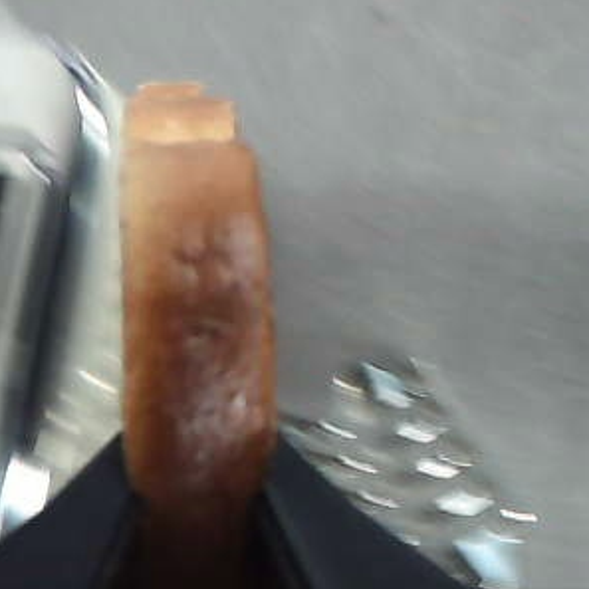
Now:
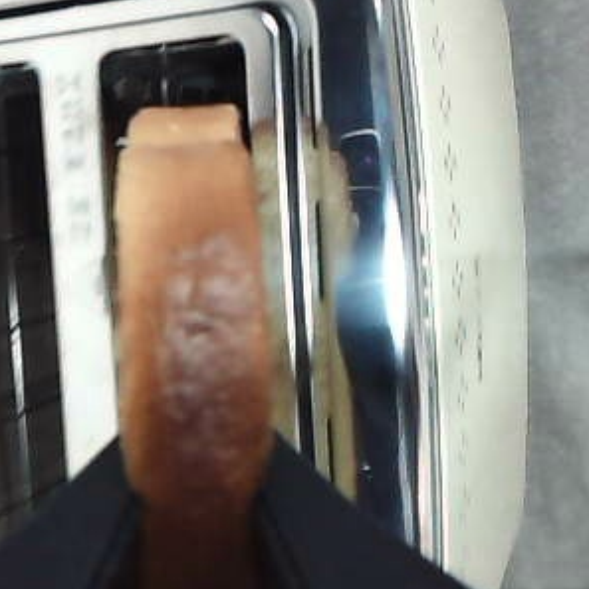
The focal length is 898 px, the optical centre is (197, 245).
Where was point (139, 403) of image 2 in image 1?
moved
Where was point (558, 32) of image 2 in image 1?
[275, 255]
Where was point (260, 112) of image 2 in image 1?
[18, 206]
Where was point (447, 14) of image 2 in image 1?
hidden
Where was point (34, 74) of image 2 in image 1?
out of view
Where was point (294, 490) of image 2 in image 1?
on the gripper
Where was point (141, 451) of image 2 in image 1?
on the gripper
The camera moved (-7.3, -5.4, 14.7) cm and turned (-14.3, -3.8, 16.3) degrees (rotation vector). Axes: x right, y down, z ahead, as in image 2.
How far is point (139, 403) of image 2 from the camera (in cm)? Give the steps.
In image 1: it moved, so can't triangulate
Depth by eye ≈ 9.6 cm
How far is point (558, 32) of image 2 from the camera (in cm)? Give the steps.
In image 1: (275, 255)
Lens distortion: small
With the camera's turn undone = (275, 255) rotated by (14.3, 3.8, -16.3) degrees = (305, -3)
Disparity in x = 305 − 558 = -253 px
Pixels from centre = 305 − 197 = 108 px
Depth = (focal length × move right − pixels from centre × move ahead) ÷ disparity = (898 × (-7.3) − 108 × 14.7) ÷ (-253) = (-6555.4 − 1587.6) ÷ (-253) = -8143 ÷ (-253) = 32.2 cm
